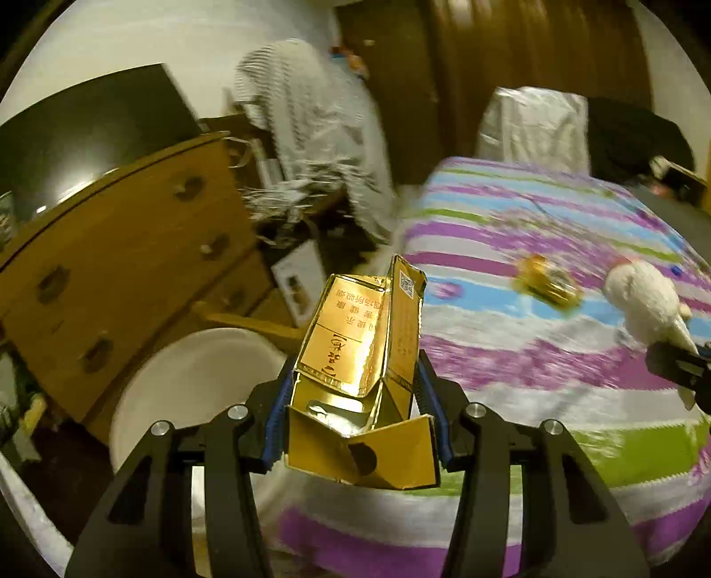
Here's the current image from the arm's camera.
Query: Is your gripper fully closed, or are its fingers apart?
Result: My gripper is partly open, with its fingers apart around a gold box.
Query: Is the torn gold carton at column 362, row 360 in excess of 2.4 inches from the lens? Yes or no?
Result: Yes
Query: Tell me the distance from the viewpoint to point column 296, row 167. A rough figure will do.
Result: ~46 inches
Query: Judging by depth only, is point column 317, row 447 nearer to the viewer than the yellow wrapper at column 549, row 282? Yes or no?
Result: Yes
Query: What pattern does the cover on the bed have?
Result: Multicoloured stripes
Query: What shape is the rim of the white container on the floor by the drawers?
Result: Its rim is round.
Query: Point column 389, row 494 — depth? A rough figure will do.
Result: ~6 inches
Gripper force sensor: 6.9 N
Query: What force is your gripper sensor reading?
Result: My gripper force sensor reads 6.9 N.
